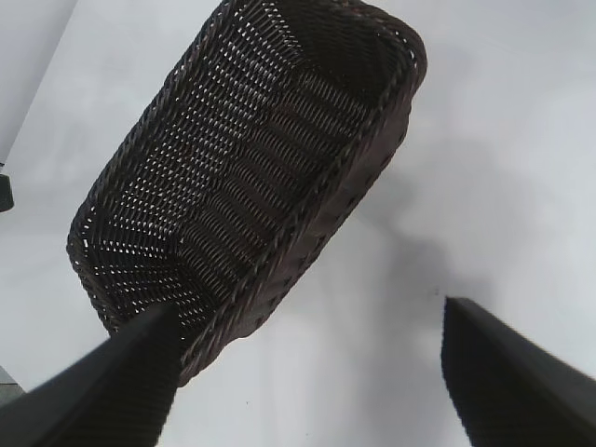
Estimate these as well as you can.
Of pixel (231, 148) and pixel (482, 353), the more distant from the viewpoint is pixel (231, 148).
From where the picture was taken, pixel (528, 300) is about 30.7 cm away.
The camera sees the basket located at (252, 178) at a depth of 43.0 cm.
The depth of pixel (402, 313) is 34.1 cm.
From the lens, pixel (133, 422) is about 9.4 cm away.
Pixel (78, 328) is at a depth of 51.2 cm.
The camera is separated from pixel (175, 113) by 38.1 cm.
